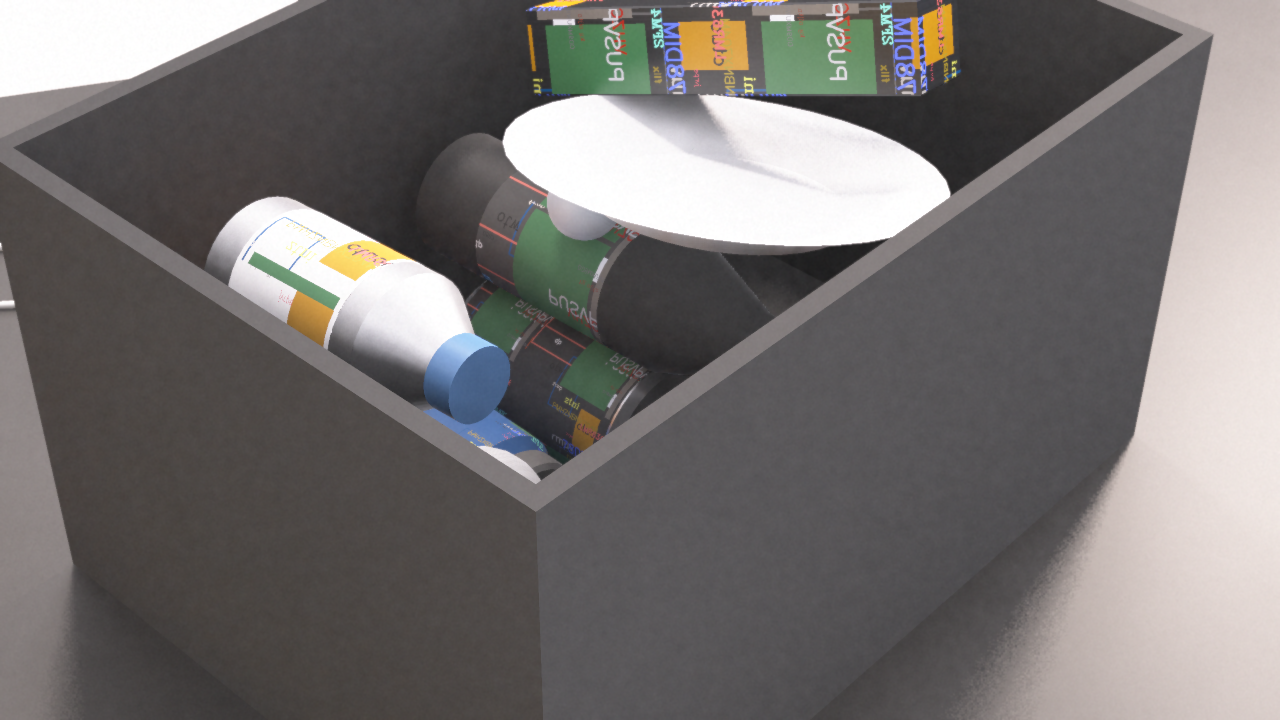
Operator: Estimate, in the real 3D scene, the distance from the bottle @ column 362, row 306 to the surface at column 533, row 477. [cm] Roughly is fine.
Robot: 12
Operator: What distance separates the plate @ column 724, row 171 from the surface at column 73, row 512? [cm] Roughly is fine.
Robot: 32
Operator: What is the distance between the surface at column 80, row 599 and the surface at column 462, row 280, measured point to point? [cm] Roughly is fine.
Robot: 25
